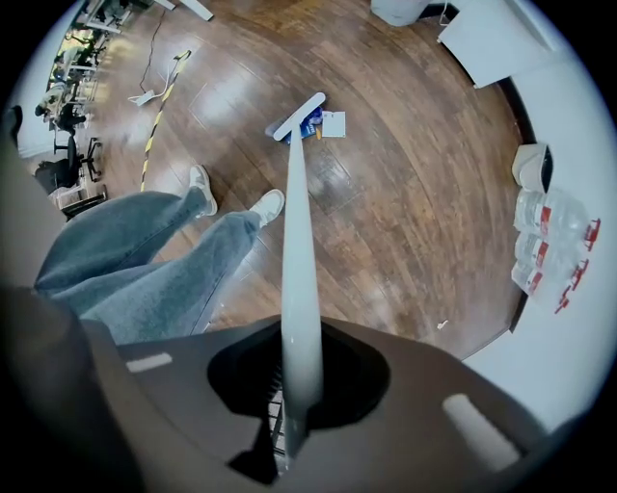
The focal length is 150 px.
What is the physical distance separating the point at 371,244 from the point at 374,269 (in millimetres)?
139

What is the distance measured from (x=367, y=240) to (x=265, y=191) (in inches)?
19.62

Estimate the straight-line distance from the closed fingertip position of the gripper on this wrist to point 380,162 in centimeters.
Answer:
59.4

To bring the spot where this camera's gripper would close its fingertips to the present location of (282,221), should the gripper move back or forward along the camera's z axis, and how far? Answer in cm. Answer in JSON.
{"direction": "forward", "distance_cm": 54.3}

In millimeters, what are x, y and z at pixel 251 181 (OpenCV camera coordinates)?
(-237, -271, 594)

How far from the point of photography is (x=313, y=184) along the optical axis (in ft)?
1.832

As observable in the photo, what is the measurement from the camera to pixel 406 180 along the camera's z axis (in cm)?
48.2

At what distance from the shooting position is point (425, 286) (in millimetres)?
657

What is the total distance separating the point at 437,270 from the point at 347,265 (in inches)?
19.69

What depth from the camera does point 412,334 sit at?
2.755 feet

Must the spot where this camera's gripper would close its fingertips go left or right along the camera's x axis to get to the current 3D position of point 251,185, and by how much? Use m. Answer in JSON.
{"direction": "left", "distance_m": 0.232}

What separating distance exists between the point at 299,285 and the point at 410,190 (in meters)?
0.635

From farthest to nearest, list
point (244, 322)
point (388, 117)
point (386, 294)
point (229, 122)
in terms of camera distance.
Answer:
point (244, 322) > point (386, 294) > point (229, 122) > point (388, 117)

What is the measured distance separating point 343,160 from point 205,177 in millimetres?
643

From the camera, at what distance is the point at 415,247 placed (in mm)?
585

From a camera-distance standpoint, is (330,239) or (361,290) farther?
(361,290)

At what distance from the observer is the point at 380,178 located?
502 millimetres

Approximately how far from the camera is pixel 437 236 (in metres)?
0.541

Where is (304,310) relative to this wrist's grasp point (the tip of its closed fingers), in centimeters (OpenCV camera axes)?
(0.7, -1.3, -2.5)

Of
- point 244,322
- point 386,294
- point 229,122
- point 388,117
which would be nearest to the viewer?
point 388,117

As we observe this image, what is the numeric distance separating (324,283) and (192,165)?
95.0 centimetres

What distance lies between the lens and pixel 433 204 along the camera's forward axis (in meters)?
0.493

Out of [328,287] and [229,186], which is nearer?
[229,186]

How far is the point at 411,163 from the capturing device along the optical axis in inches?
17.75

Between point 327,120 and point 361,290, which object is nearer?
point 327,120

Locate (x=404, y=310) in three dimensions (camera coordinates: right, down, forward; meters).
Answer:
(0.615, 0.420, 0.748)

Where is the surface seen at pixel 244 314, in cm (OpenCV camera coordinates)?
(-47.4, 56.5, 102.8)
